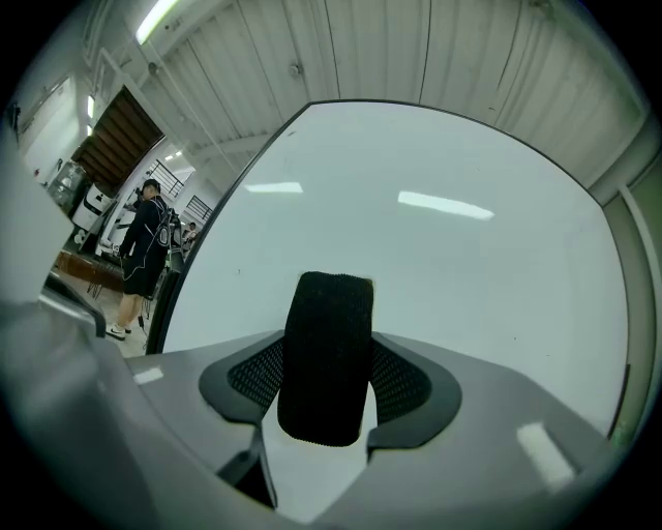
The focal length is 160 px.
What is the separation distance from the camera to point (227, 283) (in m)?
0.170

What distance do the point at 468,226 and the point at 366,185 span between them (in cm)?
12.5

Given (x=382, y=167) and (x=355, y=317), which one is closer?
(x=355, y=317)

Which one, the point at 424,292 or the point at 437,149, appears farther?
the point at 437,149

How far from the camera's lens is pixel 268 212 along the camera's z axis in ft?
0.632

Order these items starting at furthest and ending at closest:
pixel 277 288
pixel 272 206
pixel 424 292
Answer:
pixel 272 206 → pixel 277 288 → pixel 424 292

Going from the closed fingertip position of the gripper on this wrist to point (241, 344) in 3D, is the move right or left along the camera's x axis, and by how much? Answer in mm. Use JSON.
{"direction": "left", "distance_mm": 38}

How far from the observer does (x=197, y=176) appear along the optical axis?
2054mm

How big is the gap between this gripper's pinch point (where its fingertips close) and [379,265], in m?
0.080

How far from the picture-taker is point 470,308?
4.39 inches

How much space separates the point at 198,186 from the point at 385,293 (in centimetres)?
341.6

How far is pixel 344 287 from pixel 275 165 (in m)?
0.246

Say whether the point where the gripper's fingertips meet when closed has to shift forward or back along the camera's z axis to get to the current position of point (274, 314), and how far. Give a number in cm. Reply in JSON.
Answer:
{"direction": "forward", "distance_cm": 4.0}

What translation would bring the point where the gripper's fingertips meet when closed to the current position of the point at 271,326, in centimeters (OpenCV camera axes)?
(-5.3, 1.1, 3.6)

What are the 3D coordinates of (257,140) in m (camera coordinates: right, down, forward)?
(-0.935, -1.521, 1.552)

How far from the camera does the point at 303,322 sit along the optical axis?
9.3 cm

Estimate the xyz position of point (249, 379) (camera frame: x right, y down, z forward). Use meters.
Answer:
(-0.035, 0.050, 0.052)

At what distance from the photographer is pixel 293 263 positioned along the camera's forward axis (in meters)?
0.161

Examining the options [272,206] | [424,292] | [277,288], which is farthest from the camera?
[272,206]

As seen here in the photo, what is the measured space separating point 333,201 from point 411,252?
0.104m

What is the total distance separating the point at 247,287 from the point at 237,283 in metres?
0.018

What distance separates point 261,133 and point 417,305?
2.353 metres

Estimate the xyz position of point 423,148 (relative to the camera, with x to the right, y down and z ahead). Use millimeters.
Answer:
(137, -170, 184)

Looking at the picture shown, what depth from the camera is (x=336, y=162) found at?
0.660 feet

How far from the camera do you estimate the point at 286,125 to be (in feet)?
0.939

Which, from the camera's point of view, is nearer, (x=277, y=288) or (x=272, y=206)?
(x=277, y=288)

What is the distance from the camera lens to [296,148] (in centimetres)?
23.5
